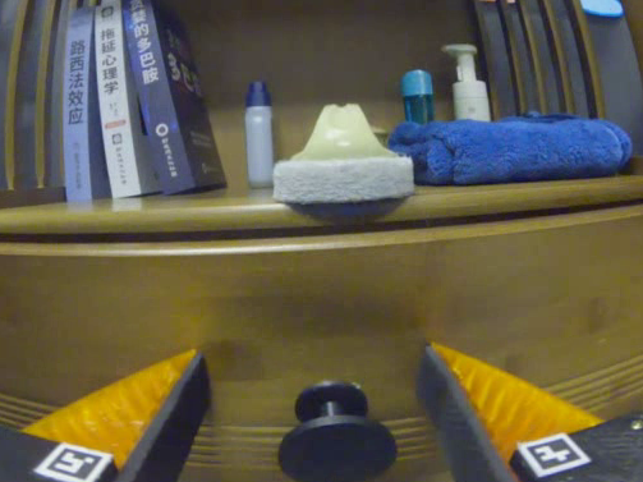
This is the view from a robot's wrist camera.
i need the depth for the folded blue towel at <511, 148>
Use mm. The picture puts the folded blue towel at <511, 148> at a depth of 254mm.
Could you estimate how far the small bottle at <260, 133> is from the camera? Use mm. Along the camera's viewing axis, the small bottle at <260, 133> is 445mm out.
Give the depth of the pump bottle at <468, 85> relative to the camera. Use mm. The pump bottle at <468, 85> lies at roughly 451mm from the camera.
